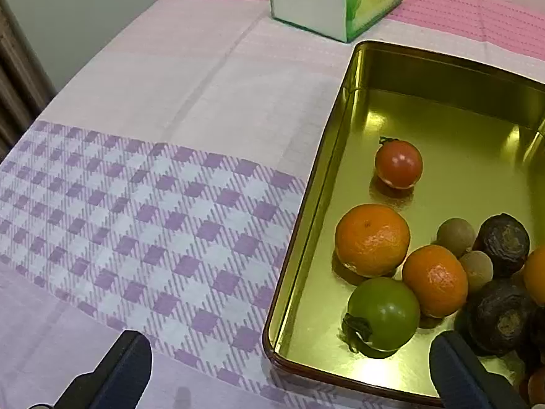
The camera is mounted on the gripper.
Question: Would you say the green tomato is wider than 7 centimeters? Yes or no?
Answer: no

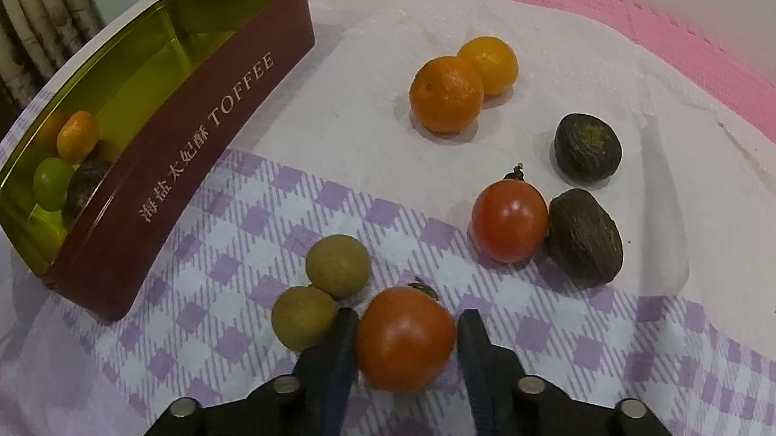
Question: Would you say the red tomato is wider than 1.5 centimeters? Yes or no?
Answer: yes

